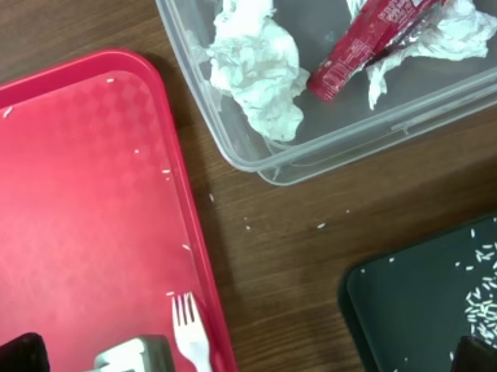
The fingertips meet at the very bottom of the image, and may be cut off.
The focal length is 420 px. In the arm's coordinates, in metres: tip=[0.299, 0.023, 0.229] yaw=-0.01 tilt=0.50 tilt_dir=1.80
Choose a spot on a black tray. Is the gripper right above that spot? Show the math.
Black tray: at (404, 305)
Going straight down, the gripper lands at: (290, 263)
Offset right in the picture: about 0.084 m
Offset up in the picture: about -0.030 m
Picture right, in the arm's axes = (cos(yaw), sin(yaw)) = (cos(-0.01), sin(-0.01)) = (1.000, -0.010)
Picture up, in the arm's axes = (-sin(yaw), cos(yaw)) = (0.010, 1.000)
Move = offset right * picture right + offset up * picture up = 0.084 * (1.000, -0.010) + (-0.030) * (0.010, 1.000) = (0.084, -0.031) m
Target = tip + move = (0.299, 0.023) + (0.084, -0.031) = (0.383, -0.008) m
Length of the move = sqrt(0.084^2 + (-0.031)^2) = 0.090 m
Lined up (within 0.02 m)? 0.090 >= 0.02, so no
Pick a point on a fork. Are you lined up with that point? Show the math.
Fork: at (191, 336)
Going straight down, the gripper lands at: (290, 263)
Offset right in the picture: about -0.077 m
Offset up in the picture: about -0.058 m
Picture right, in the arm's axes = (cos(yaw), sin(yaw)) = (cos(-0.01), sin(-0.01)) = (1.000, -0.010)
Picture up, in the arm's axes = (-sin(yaw), cos(yaw)) = (0.010, 1.000)
Move = offset right * picture right + offset up * picture up = -0.077 * (1.000, -0.010) + (-0.058) * (0.010, 1.000) = (-0.078, -0.057) m
Target = tip + move = (0.299, 0.023) + (-0.078, -0.057) = (0.221, -0.034) m
Length of the move = sqrt((-0.078)^2 + (-0.057)^2) = 0.097 m
Lined up (within 0.02 m)? 0.097 >= 0.02, so no
